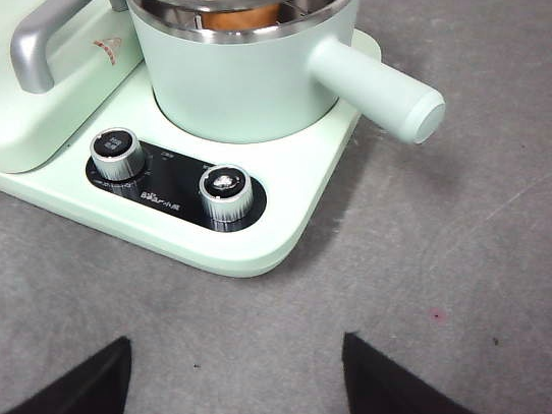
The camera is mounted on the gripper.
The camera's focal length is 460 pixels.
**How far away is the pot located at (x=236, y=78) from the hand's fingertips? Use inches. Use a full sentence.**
Measured at the fingertips, my distance to the pot located at (x=236, y=78) is 8.2 inches.

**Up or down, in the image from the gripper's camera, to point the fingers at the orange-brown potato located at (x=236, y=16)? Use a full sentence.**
For pointing at the orange-brown potato located at (x=236, y=16), the required shift in the wrist image is up.

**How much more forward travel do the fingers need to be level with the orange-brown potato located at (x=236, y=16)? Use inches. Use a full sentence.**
The approach depth from the fingertips to the orange-brown potato located at (x=236, y=16) is about 7.4 inches.

